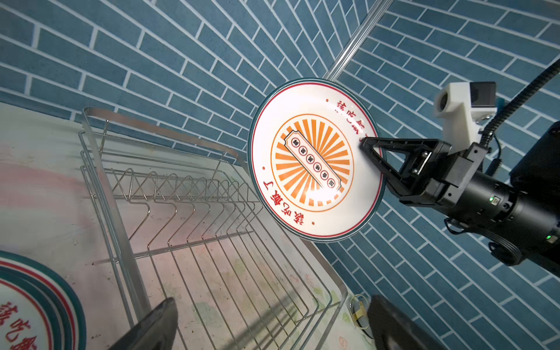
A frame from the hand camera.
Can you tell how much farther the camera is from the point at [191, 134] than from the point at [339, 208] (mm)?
368

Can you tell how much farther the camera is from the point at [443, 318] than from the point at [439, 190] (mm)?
362

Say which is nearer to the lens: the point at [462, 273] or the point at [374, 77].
point at [462, 273]

